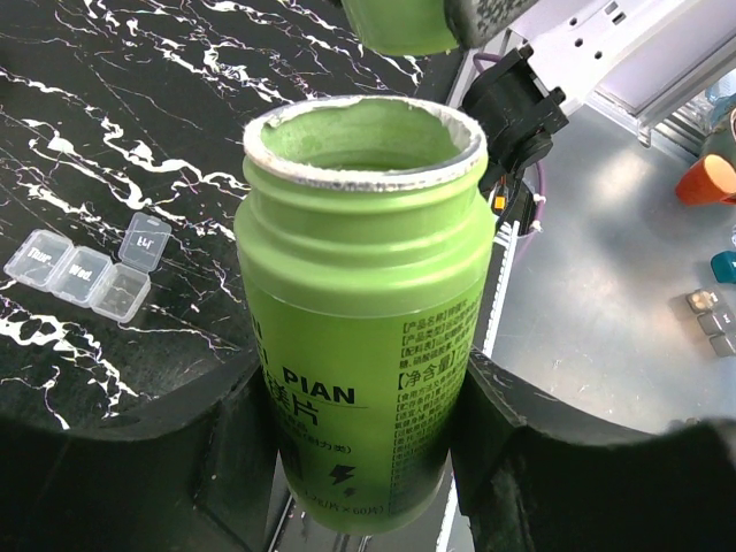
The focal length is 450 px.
> How far would I have to move to get from the point at (482,331) to the green bottle seen at (362,288) in a straight line? In meters, please.
0.388 m
> In three-dimensional space, how far apart are the point at (446,98) and the point at (355,392)? In meters, please.
0.550 m
> Depth check: which is nearer the camera, the point at (382,360) or the containers seen at (86,270)?
the point at (382,360)
> how much behind the green bottle seen at (362,288) is the point at (493,355)
In meters, please.
0.367 m
